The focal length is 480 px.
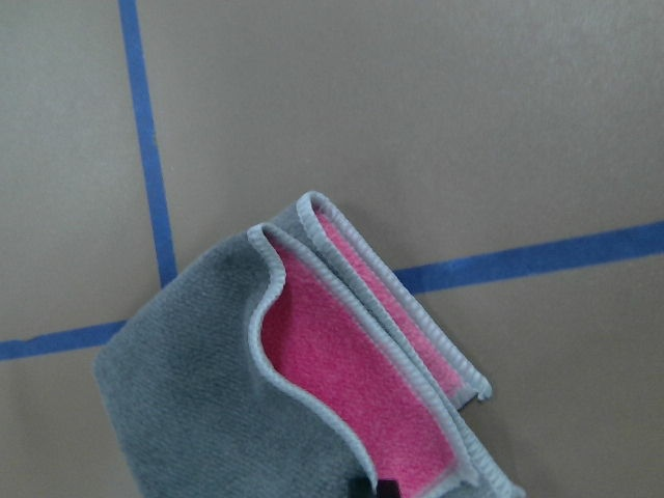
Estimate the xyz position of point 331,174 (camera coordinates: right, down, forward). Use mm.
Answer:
(0, -29, 192)

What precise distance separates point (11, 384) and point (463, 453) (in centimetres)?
23.3

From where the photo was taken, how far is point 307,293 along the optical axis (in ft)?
0.579

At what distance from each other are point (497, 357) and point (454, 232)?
0.152ft

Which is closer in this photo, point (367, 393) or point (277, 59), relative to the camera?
point (367, 393)

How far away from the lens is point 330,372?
0.174 meters

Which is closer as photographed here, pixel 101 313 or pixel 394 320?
pixel 394 320

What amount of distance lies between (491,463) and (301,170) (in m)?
0.128

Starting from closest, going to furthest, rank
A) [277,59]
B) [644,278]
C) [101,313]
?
[644,278] → [277,59] → [101,313]

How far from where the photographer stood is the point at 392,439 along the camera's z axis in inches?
6.51

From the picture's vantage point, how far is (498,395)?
167mm

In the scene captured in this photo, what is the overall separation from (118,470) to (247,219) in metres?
0.135

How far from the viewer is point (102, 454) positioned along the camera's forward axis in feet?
0.750

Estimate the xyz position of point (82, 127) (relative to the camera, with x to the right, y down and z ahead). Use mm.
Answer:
(-126, -61, 241)

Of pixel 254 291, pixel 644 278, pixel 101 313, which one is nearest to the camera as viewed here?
pixel 644 278

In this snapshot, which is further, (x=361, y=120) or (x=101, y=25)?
(x=101, y=25)

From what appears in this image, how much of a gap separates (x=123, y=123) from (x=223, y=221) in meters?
0.075

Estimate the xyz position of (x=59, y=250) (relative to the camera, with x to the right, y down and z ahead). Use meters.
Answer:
(-0.139, 0.002, 0.243)

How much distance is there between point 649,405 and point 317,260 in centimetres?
11.8

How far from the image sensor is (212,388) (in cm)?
18.7

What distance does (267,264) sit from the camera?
0.588 feet

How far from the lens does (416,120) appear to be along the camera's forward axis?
0.180 metres

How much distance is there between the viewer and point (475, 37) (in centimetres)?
17.4
